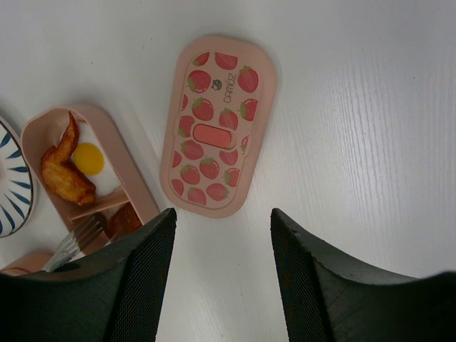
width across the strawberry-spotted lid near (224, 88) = 10 cm.
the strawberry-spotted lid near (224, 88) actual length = 19 cm.
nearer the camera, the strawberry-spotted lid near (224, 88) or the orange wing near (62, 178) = The strawberry-spotted lid.
